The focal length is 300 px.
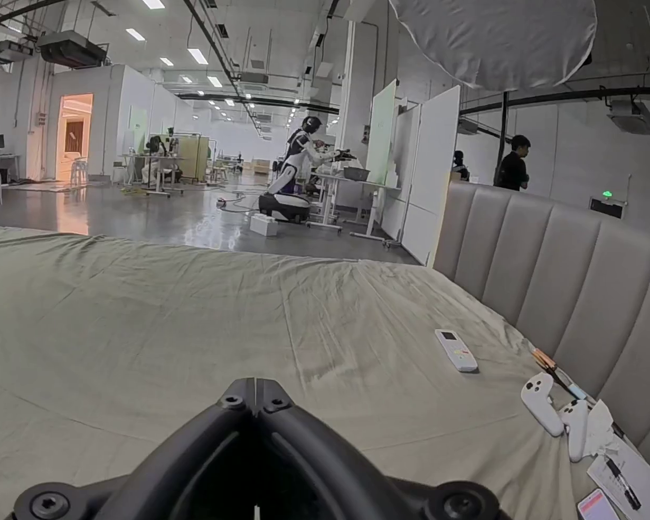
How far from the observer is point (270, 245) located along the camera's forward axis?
2.938m

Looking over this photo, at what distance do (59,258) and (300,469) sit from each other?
915 millimetres

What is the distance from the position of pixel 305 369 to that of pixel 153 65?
8426mm

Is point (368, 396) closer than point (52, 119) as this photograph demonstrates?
Yes

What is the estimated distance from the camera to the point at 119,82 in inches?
195.22

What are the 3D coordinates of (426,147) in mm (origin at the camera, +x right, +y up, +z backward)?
(1157, 1203, -3065)

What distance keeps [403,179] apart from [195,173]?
4.768 metres

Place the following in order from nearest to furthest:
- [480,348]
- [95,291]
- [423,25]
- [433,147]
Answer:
[95,291], [480,348], [423,25], [433,147]

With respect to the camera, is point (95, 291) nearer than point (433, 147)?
Yes

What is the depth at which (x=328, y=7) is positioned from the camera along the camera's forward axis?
16.379 ft

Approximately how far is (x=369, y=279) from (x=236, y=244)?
2133mm

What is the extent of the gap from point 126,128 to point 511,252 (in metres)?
7.570

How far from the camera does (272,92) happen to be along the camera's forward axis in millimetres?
6739

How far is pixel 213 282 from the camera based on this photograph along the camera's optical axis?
2.320 ft

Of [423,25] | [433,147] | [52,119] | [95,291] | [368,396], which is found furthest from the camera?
[52,119]

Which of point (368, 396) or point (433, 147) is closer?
point (368, 396)

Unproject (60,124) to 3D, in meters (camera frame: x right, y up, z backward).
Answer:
(-6.182, 3.369, -4.754)

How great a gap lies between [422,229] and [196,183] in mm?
5276

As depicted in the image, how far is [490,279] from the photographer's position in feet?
2.737

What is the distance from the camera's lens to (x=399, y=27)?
530.0 centimetres

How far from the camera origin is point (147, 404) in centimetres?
30.7

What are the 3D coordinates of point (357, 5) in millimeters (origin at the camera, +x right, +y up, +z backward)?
(723, 3777, -3478)

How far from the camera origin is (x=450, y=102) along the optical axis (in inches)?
97.35
